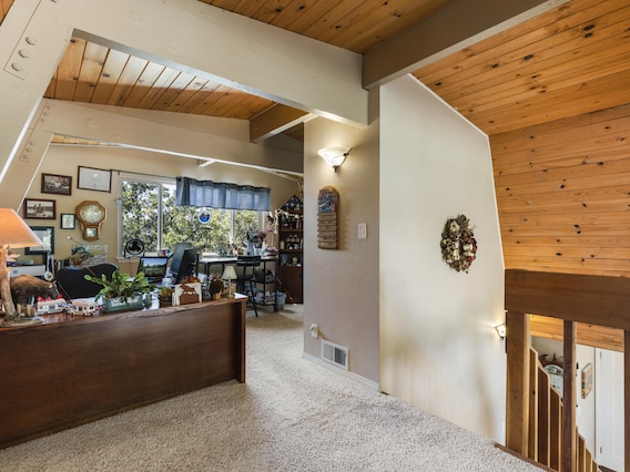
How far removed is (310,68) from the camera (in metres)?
2.45

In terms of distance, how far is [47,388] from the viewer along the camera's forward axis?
6.32 ft

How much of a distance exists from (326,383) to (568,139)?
10.6 ft

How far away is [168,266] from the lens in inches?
193

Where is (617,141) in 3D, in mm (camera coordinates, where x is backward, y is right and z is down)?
(-3162, 2725, -856)

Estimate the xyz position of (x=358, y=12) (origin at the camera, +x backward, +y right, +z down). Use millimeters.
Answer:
(-2278, 287, -1476)

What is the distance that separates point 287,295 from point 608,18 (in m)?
4.83

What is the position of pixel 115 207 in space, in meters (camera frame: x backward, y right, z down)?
(-4.61, -2.71, -0.38)

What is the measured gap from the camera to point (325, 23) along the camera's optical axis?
2359mm

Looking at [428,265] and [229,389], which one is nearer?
[229,389]

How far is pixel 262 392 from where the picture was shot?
2526 mm

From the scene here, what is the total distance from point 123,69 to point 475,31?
2.46m

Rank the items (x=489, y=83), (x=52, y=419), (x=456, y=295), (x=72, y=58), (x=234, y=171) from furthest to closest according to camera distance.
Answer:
(x=234, y=171)
(x=456, y=295)
(x=489, y=83)
(x=72, y=58)
(x=52, y=419)

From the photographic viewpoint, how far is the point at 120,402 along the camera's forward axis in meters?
2.18

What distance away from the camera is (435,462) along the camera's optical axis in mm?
1823

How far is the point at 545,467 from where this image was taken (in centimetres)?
177

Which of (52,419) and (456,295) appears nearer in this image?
(52,419)

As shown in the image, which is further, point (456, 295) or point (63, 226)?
point (63, 226)

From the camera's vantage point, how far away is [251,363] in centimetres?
307

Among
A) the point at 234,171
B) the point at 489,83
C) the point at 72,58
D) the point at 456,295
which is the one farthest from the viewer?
the point at 234,171

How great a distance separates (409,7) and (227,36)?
1.18 metres

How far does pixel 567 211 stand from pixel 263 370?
3431mm

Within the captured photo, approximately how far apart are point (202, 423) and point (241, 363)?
61cm
